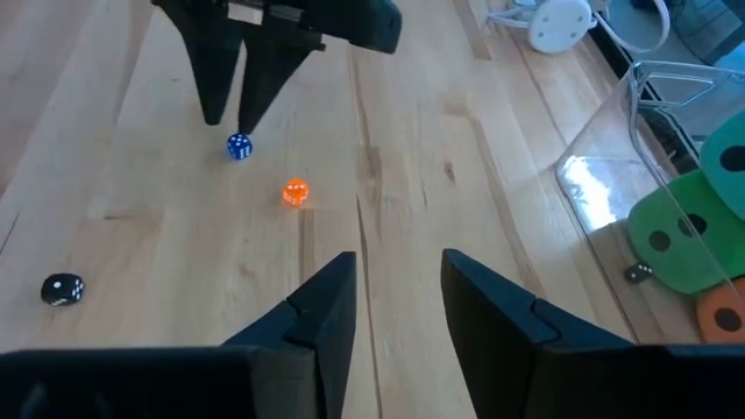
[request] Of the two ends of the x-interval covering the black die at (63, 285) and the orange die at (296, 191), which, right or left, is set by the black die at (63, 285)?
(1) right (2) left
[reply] 2
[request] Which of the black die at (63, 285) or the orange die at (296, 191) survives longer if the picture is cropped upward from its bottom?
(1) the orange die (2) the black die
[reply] 1
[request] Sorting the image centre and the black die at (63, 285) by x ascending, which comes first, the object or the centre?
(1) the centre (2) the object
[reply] 2
